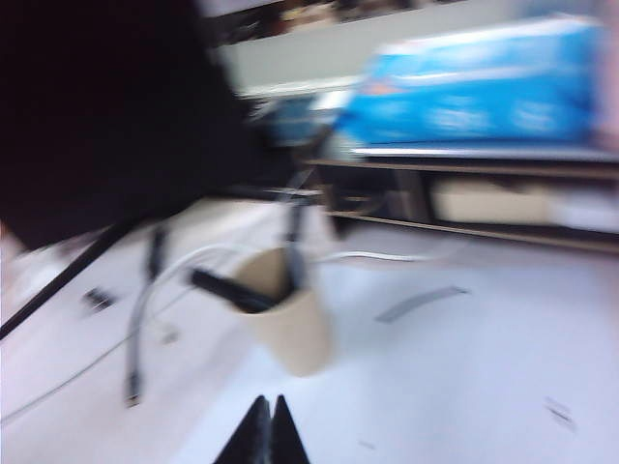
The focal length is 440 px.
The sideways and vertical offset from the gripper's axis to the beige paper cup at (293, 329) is 11 millimetres to the left and 152 millimetres down.
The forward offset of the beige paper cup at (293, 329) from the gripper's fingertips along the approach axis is 178 millimetres.
